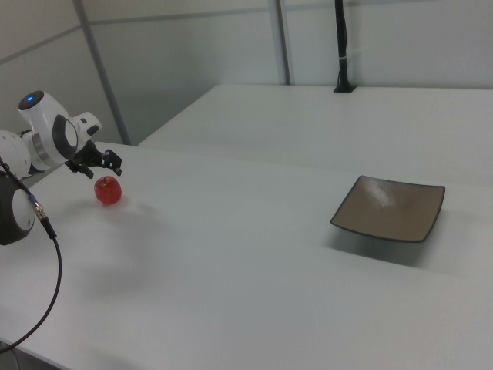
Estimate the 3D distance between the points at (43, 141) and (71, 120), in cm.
13.5
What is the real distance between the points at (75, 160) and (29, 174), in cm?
16.6
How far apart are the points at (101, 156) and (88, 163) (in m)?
0.05
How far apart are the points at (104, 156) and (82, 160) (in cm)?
6.0
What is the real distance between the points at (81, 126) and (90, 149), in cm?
7.3
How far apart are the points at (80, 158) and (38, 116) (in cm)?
19.5
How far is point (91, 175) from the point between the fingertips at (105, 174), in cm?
4.5
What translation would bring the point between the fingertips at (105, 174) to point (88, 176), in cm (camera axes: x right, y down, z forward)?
-4.8, 0.5, -0.8
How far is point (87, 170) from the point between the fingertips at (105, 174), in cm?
5.4
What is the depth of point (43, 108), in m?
1.09
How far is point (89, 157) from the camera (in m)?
1.27
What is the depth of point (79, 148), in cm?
122.7
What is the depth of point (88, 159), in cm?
127.6
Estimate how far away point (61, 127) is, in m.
1.10
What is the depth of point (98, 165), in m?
1.32
